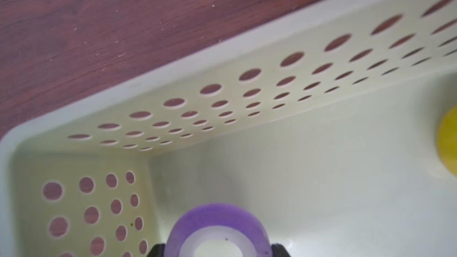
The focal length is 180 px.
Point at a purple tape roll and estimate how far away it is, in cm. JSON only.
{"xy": [218, 220], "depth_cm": 8.1}
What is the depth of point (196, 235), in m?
0.08
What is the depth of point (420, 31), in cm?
7.2
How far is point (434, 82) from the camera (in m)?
0.11
